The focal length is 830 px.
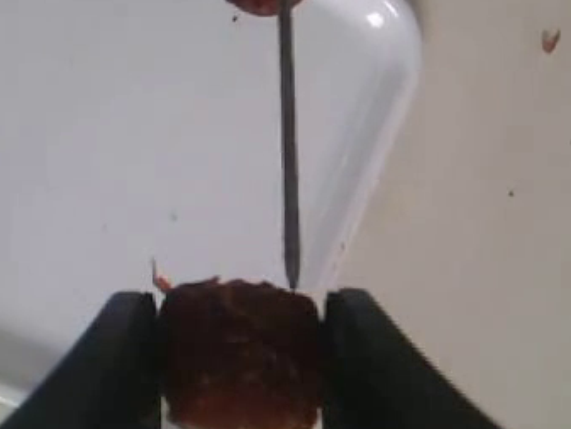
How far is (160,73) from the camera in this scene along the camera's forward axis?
0.297 m

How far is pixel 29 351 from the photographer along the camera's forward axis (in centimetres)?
29.1

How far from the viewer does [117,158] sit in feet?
0.967

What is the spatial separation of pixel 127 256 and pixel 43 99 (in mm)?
64

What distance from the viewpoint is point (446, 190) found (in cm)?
34.9

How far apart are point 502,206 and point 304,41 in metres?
0.112

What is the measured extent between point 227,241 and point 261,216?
0.016m

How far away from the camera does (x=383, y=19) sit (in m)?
0.325

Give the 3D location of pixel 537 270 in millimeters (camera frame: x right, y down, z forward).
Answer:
(107, 23, 370)

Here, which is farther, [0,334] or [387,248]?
[387,248]

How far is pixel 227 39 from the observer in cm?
30.5

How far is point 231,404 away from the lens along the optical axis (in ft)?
0.365

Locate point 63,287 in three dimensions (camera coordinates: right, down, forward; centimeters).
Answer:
(-7.8, 2.5, 29.3)

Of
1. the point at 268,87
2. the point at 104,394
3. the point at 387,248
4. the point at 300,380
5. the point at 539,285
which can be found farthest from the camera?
the point at 539,285

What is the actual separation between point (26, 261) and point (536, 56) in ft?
0.737

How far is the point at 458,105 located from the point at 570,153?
0.059 meters

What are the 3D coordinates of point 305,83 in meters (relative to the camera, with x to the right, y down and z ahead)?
(0.008, -0.050, 0.320)

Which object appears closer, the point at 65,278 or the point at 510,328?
the point at 65,278

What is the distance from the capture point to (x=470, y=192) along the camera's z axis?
353 millimetres

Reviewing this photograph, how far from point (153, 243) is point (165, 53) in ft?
0.227

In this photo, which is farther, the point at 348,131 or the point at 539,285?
the point at 539,285

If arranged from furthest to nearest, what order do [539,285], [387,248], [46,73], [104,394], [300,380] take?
[539,285] → [387,248] → [46,73] → [300,380] → [104,394]

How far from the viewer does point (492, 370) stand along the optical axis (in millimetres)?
366
